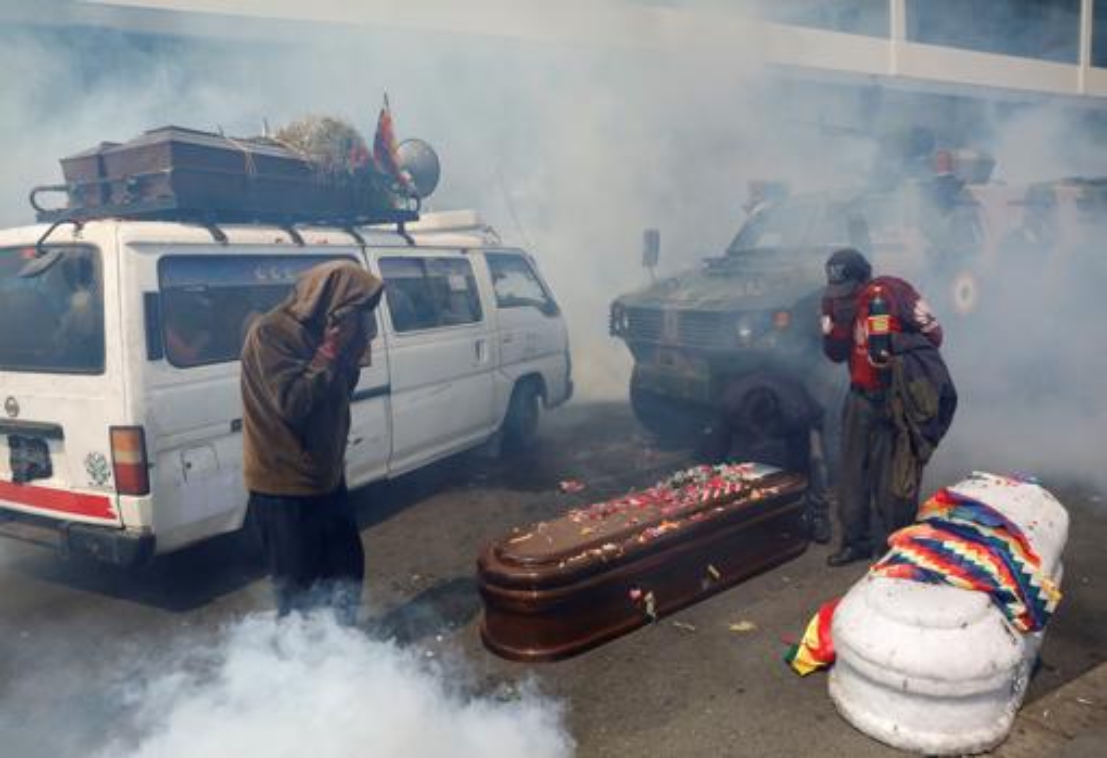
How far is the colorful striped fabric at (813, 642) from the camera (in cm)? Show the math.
Edge pixels: (840, 599), (792, 670)
Real size ≈ 35.7 cm
Apparent size = √((840 - 792)² + (670 - 599)²) = 86 px
Focal length ≈ 800 px
Distance from the camera = focal length · real size / apparent size = 800 · 35.7 / 86 = 332.1 cm
